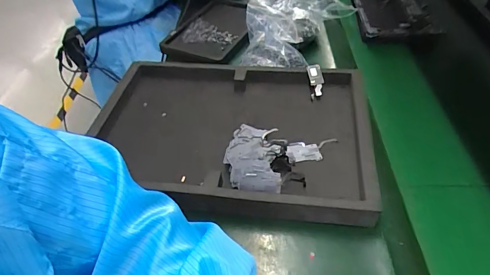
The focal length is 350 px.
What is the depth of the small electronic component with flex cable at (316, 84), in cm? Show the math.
Opposite edges: (313, 64), (318, 98)
Real span ~ 6.0 cm
Apparent span = sqrt((318 - 313)**2 + (98 - 64)**2) = 34 px
Depth = focal length * real span / apparent span = 350 * 6.0 / 34 = 61.8 cm
